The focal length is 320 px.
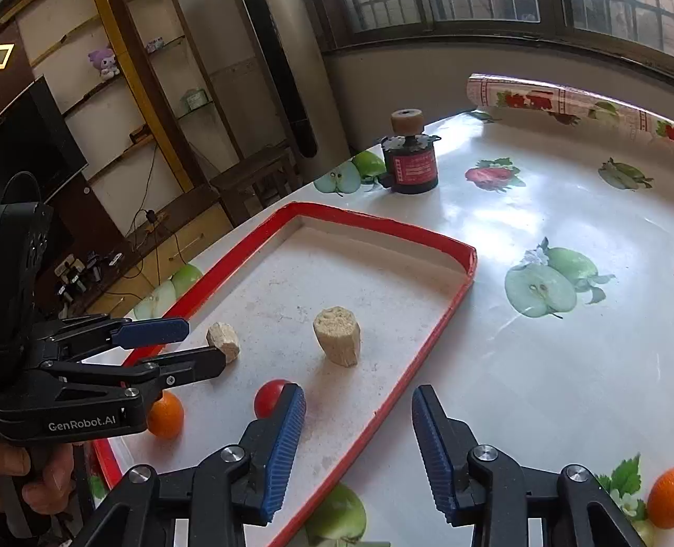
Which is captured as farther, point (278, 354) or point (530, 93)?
point (530, 93)

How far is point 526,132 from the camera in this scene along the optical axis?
1.341 ft

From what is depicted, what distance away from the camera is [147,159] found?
1.669 meters

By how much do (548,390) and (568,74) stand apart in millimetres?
1265

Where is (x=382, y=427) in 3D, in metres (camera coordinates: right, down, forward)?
(0.027, 0.091, 0.174)

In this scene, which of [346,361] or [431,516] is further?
[346,361]

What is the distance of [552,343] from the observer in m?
0.176

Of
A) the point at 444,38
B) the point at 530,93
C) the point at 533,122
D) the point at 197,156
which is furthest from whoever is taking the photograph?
the point at 197,156

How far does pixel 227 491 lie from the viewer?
0.197 ft

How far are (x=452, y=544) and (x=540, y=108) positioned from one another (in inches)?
19.84

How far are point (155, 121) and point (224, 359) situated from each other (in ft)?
6.472

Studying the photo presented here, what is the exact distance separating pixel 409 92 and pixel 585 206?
1527mm

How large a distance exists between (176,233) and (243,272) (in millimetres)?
1496

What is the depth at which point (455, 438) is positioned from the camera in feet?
0.258

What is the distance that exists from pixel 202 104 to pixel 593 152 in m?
1.935

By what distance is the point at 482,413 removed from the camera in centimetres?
16.1

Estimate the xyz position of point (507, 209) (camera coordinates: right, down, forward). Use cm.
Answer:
(16.9, -6.9, 28.7)

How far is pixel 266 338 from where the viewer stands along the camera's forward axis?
0.810 feet

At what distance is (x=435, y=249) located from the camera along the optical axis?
0.246 metres

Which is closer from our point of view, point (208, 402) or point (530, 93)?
point (208, 402)

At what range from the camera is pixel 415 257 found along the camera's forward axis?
10.35 inches

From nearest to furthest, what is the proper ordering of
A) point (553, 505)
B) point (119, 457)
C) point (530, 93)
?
point (553, 505), point (119, 457), point (530, 93)

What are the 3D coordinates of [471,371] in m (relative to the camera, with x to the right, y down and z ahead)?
(0.084, 0.060, 0.183)
